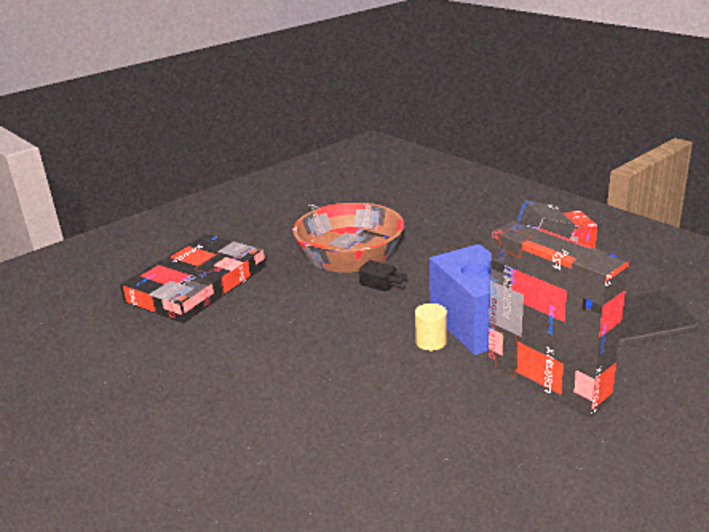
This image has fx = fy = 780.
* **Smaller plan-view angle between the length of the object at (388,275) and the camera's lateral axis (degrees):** 33
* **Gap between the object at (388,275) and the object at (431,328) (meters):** 0.089
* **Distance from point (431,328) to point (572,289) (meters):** 0.185
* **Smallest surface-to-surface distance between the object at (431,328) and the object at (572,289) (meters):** 0.057
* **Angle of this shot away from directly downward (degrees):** 61
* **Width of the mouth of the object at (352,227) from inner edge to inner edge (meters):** 0.138
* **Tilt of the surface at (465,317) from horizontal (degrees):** 90
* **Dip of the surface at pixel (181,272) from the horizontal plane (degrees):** 0
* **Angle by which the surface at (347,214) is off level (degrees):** 70
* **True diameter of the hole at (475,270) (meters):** 0.033
